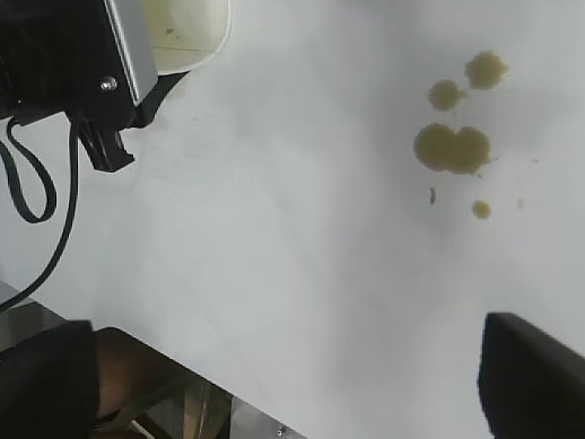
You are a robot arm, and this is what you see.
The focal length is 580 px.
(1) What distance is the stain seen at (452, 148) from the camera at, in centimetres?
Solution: The stain seen at (452, 148) sits about 32.3 centimetres away.
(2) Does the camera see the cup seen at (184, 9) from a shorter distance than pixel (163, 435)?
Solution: yes
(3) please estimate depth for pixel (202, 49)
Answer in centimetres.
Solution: The camera is 39.9 centimetres from pixel (202, 49).
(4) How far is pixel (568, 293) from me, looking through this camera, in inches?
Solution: The camera is 11.9 inches from pixel (568, 293).
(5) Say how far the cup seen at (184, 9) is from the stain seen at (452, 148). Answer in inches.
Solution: approx 8.4 inches
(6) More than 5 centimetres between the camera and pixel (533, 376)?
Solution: yes
